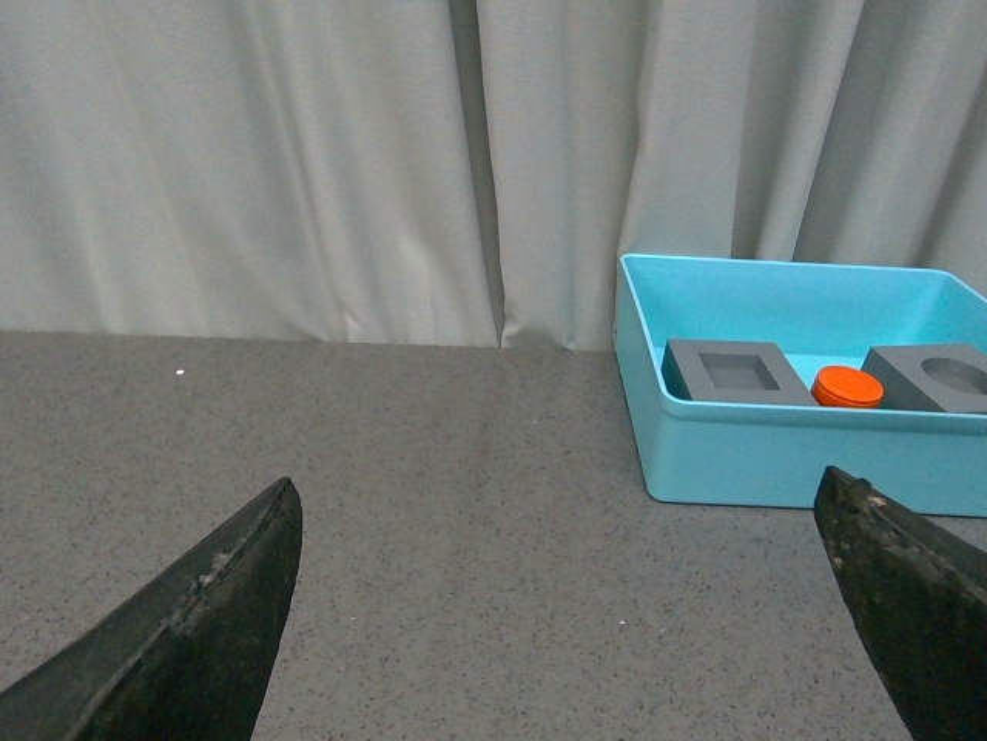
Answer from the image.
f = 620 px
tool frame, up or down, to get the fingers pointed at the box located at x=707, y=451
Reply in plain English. For pointing at the box located at x=707, y=451, the required vertical shift in gripper coordinates is down.
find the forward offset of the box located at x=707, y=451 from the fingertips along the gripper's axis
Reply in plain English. Only counting the approach direction, the box located at x=707, y=451 is forward of the fingertip plane by 26.8 centimeters.
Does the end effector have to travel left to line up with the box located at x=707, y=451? No
